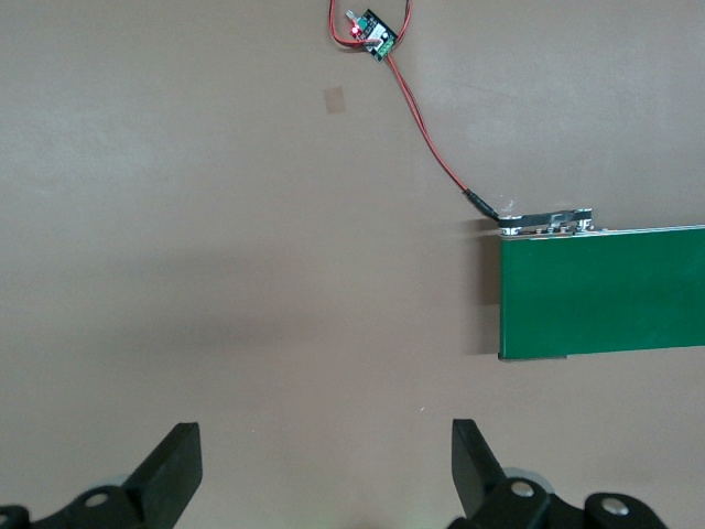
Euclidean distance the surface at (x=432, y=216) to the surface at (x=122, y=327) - 45.0cm
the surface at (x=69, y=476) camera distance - 63.8cm
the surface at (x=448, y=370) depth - 60.3cm
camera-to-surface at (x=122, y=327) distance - 58.8cm
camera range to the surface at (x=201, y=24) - 50.6cm
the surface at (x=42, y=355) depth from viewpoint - 59.6cm
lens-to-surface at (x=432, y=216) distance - 55.7cm
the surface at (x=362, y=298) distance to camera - 58.0cm
